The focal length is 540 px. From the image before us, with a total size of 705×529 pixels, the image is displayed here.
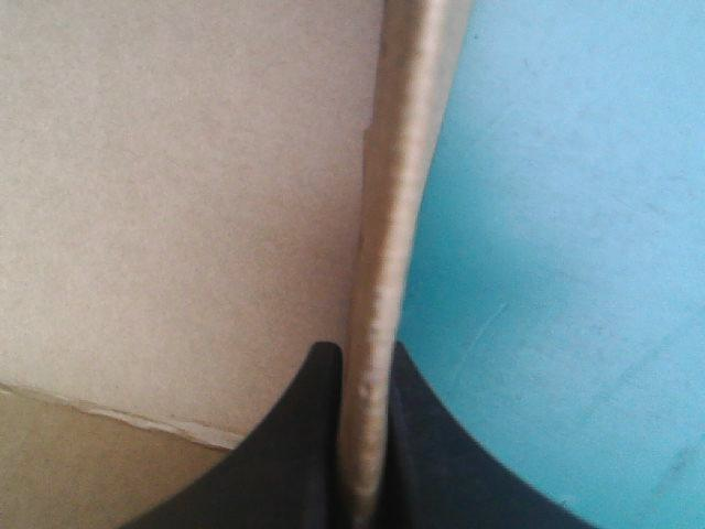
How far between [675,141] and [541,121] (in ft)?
0.12

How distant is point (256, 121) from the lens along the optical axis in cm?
16.4

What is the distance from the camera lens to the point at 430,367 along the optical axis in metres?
0.17

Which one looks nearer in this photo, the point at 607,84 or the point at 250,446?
the point at 250,446

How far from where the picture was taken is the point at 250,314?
17.4 cm

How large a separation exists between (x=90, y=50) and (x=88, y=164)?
0.04 meters

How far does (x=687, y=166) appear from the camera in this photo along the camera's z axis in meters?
0.15

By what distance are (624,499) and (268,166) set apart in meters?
0.15

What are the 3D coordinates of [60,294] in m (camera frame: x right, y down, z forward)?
(-0.096, 0.018, 0.181)

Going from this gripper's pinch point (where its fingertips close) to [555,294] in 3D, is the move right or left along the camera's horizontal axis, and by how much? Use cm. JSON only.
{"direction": "right", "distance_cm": 6.0}

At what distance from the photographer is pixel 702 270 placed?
0.16 metres

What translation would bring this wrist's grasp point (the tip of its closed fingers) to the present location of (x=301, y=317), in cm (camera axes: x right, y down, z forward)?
(-1.7, -0.7, 5.0)

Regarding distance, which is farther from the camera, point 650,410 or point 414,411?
point 650,410

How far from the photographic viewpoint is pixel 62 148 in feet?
0.57

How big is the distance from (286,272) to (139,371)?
6.1cm

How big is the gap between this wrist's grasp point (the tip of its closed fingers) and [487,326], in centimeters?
6.3

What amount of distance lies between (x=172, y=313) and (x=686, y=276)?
0.16 meters

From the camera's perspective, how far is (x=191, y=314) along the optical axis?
176 mm

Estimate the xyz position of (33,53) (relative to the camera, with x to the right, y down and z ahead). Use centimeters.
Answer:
(-9.8, -5.7, 16.9)

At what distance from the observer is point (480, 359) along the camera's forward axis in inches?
6.75

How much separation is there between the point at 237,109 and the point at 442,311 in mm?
88

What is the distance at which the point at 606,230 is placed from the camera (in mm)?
160

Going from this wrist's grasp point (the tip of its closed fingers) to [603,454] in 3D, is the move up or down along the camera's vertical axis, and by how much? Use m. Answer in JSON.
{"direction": "down", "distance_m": 0.035}

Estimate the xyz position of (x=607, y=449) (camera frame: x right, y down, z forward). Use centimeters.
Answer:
(7.9, 6.5, 17.0)

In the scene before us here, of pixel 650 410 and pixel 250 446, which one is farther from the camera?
pixel 650 410
